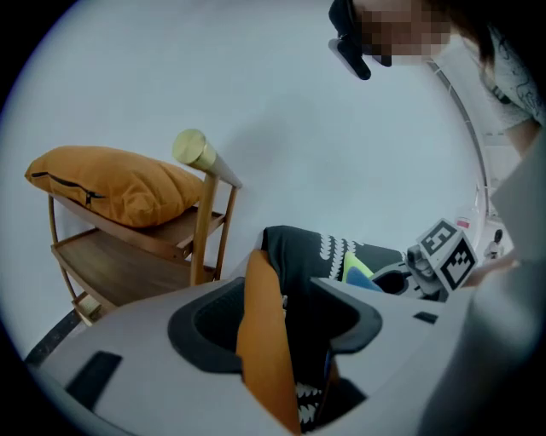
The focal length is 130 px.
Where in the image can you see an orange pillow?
(264, 341)

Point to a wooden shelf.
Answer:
[128, 255]

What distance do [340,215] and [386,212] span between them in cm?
29.1

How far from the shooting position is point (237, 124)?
40.8cm

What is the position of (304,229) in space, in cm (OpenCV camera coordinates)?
(11.3, 3.8, 52.4)

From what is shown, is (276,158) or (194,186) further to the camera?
(276,158)

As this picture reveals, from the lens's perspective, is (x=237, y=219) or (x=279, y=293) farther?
(x=237, y=219)

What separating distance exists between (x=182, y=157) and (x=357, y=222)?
643mm

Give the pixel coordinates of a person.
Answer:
(512, 60)

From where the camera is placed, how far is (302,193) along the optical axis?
0.493 metres

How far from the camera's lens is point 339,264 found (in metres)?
0.481

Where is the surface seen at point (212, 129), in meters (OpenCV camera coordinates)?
(-0.243, -0.346, 0.402)

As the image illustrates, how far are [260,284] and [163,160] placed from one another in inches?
23.60

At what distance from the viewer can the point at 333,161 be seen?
0.473 metres

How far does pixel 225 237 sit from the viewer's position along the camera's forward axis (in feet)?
1.363

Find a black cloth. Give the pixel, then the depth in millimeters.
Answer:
(311, 255), 467 millimeters

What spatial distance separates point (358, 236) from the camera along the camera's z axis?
1.834 ft

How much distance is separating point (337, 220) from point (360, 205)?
13.4 centimetres

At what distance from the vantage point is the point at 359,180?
1.640 feet

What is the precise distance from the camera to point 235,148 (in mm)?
430
